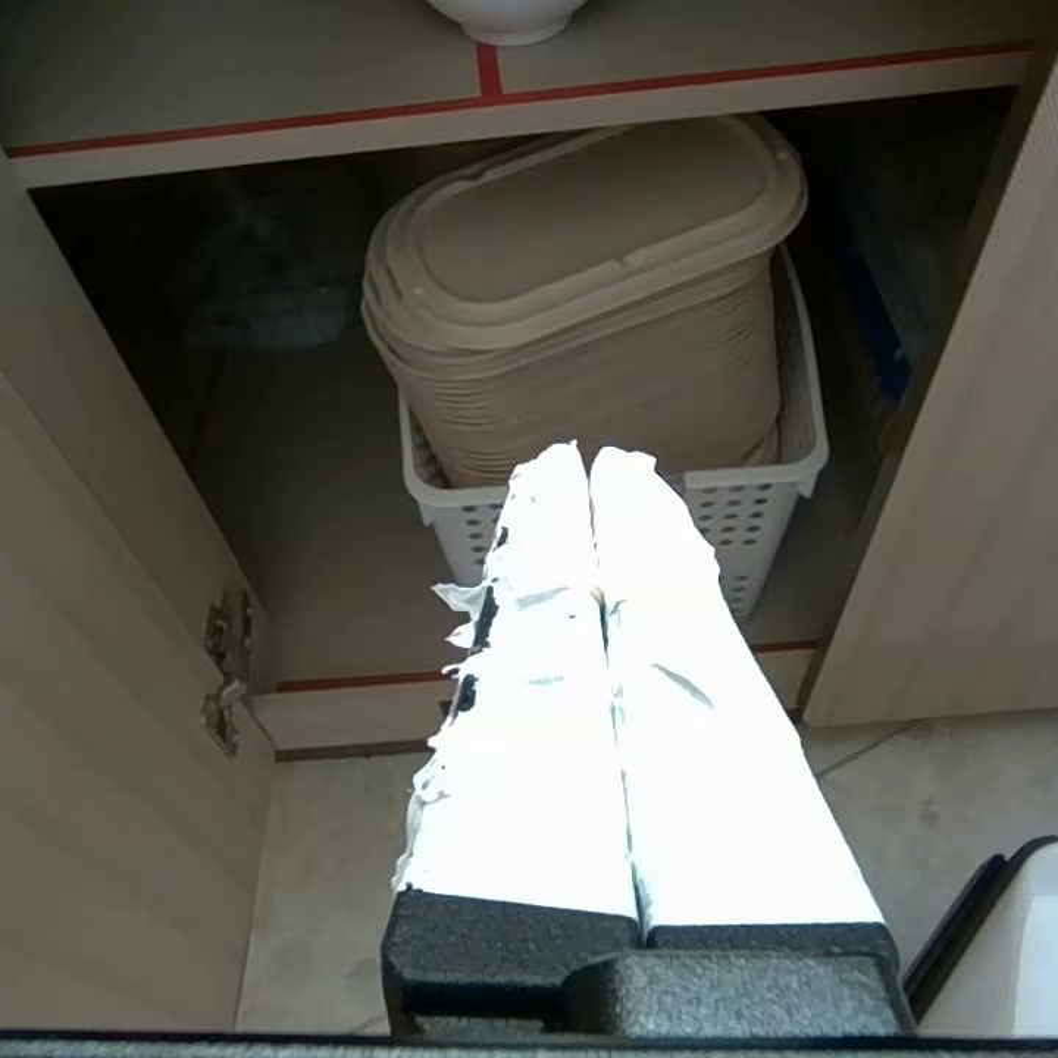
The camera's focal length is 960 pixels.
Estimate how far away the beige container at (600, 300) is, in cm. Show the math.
Physical size ≈ 23.3 cm
Edge pixels: (365, 318), (770, 288)
Size in the image = sqrt((770 - 365)^2 + (318 - 288)^2) = 406 px
Distance from the camera = focal length * physical size / size in the image = 960 * 23.3 / 406 = 55.1 cm
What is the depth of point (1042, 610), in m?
0.59
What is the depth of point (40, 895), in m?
0.44
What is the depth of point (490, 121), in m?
0.44
